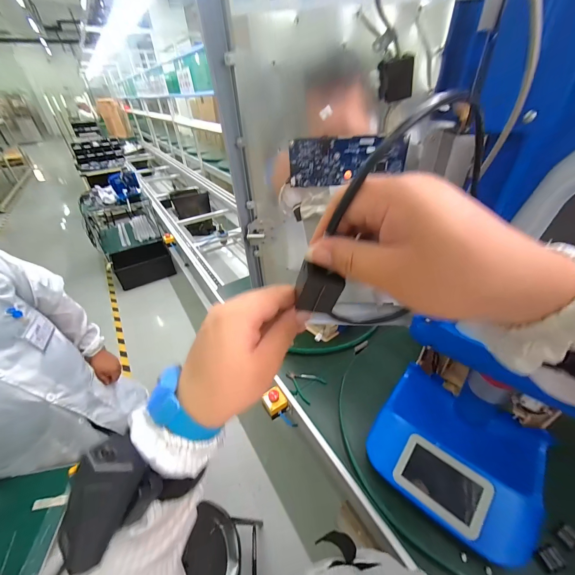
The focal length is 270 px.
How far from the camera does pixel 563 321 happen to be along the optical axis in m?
0.12

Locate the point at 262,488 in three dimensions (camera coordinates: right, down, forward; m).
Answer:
(-0.115, 0.913, 1.205)

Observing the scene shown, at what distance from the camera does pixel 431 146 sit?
0.38 m

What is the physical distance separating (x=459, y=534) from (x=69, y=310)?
3.778ft

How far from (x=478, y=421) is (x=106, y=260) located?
282.0cm

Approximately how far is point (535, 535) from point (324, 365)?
2.097 feet

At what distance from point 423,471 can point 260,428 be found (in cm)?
77.8

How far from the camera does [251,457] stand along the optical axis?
4.296ft

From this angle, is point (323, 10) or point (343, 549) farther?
point (343, 549)

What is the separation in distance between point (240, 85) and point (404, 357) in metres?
0.98

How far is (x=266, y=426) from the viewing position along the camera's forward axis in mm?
1392

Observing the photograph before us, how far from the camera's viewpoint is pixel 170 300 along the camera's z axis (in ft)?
7.93

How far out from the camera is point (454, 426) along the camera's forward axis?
662mm

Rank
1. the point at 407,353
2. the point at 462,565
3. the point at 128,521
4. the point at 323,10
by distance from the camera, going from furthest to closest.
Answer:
the point at 407,353, the point at 462,565, the point at 323,10, the point at 128,521

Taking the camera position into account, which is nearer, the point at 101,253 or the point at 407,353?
the point at 407,353

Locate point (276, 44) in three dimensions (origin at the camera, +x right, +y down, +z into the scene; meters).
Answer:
(-0.013, -0.299, 0.327)

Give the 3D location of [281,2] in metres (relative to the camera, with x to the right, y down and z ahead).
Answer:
(-0.006, -0.328, 0.306)

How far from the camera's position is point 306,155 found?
1.291ft

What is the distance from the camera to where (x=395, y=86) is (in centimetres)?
31.9

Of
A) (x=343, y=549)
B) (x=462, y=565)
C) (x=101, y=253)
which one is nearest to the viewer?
(x=343, y=549)

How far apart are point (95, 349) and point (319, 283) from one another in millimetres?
942

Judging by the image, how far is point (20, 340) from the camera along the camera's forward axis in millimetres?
638

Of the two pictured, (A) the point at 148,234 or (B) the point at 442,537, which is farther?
(A) the point at 148,234
